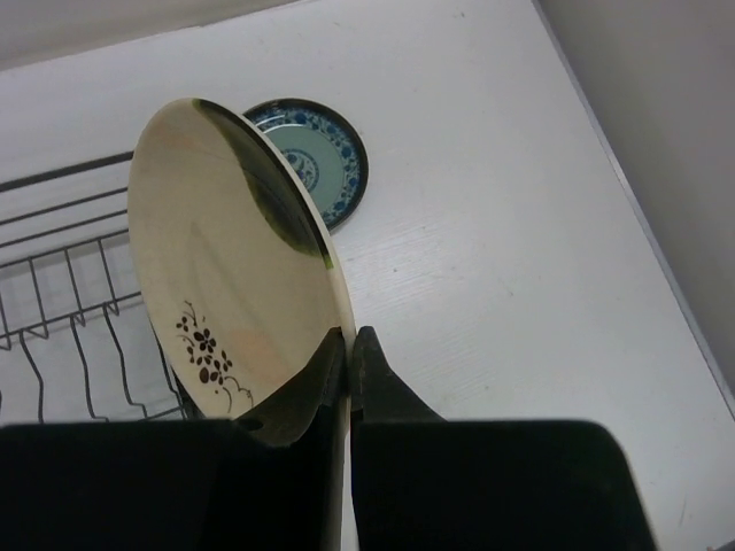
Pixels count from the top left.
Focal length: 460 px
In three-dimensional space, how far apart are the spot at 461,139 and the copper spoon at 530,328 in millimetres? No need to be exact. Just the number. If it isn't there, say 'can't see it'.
can't see it
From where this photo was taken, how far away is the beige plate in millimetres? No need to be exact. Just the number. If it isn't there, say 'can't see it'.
200
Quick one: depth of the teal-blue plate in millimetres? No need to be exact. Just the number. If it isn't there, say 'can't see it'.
473
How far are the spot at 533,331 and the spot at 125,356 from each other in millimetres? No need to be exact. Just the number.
397
